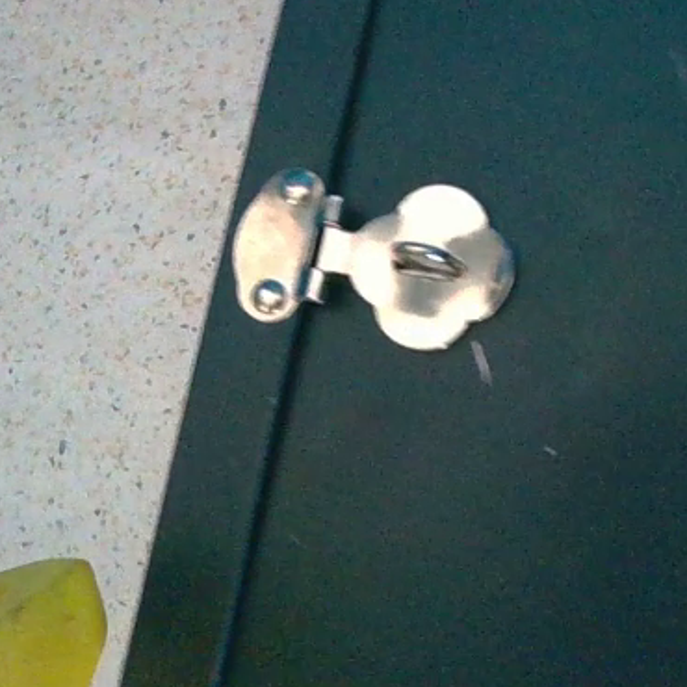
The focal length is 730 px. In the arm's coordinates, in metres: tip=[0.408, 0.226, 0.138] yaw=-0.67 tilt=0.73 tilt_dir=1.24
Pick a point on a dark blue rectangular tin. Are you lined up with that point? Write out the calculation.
Dark blue rectangular tin: at (598, 153)
Where the gripper would land, going straight down: (462, 596)
Offset right in the picture: about 0.021 m
Offset up in the picture: about 0.057 m
Picture right, in the arm's axes = (cos(yaw), sin(yaw)) = (cos(-0.67), sin(-0.67)) = (0.784, -0.621)
Picture up, in the arm's axes = (-sin(yaw), cos(yaw)) = (0.621, 0.784)
Move = offset right * picture right + offset up * picture up = 0.021 * (0.784, -0.621) + 0.057 * (0.621, 0.784) = (0.052, 0.032) m
Goal = tip + move = (0.408, 0.226) + (0.052, 0.032) = (0.460, 0.258) m
Distance to move = sqrt(0.052^2 + 0.032^2) = 0.061 m
Lined up (within 0.02 m)? 0.061 >= 0.02, so no
